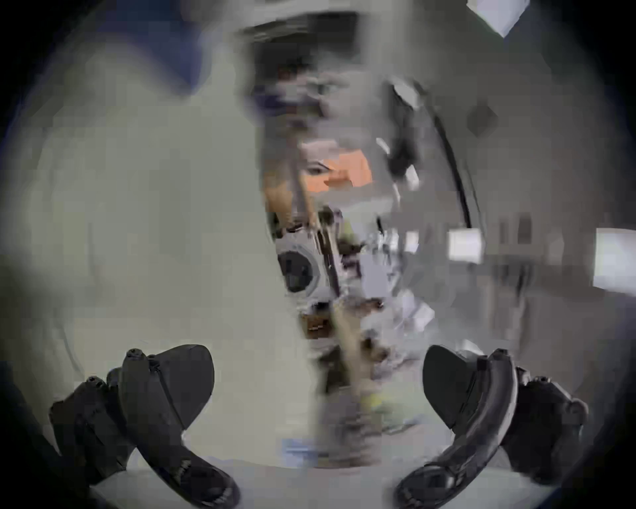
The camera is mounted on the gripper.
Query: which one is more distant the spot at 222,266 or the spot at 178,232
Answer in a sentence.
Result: Of the spot at 222,266 and the spot at 178,232, the one with the larger depth is the spot at 222,266.
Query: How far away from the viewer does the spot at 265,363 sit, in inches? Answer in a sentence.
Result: The distance from the camera to the spot at 265,363 is 20.4 inches.
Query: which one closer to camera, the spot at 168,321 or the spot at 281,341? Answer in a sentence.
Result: Comparing how far the spot at 168,321 and the spot at 281,341 are from the camera, the nearer is the spot at 168,321.
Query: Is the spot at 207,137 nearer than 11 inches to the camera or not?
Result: no
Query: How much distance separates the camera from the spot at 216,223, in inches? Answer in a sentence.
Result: Along the camera's viewing axis, the spot at 216,223 is 21.8 inches out.
